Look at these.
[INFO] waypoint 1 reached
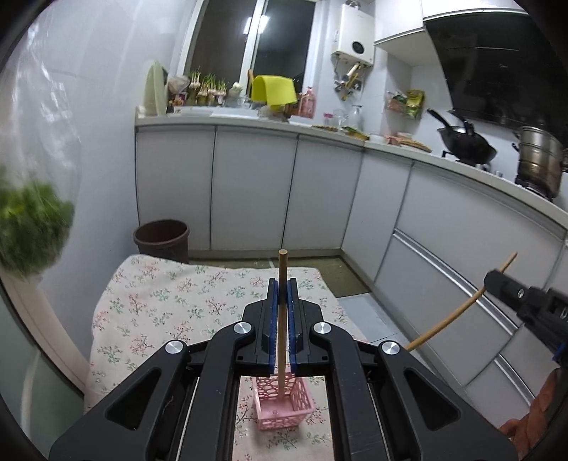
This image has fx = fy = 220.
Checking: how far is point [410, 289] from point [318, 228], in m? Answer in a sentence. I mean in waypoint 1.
My estimate is 0.636 meters.
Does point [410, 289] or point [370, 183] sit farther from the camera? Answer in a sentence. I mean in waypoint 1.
That's point [370, 183].
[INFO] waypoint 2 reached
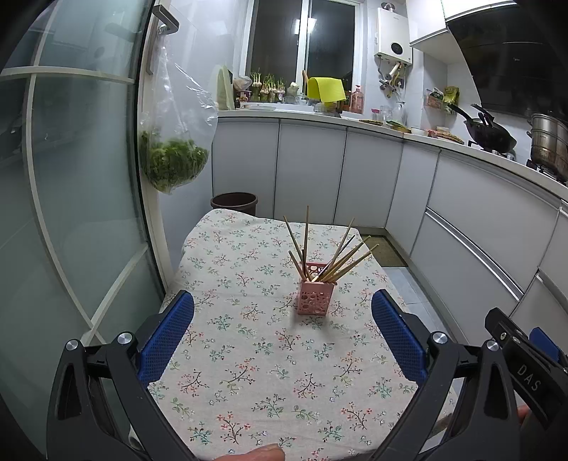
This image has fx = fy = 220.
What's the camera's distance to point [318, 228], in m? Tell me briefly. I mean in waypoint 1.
About 1.275 meters.
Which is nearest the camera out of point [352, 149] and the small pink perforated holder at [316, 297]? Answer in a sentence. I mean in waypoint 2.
The nearer one is the small pink perforated holder at [316, 297].
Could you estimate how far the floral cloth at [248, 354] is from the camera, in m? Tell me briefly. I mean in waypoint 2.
About 0.364 meters from the camera.
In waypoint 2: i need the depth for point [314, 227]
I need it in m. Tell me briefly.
0.849 meters, roughly.
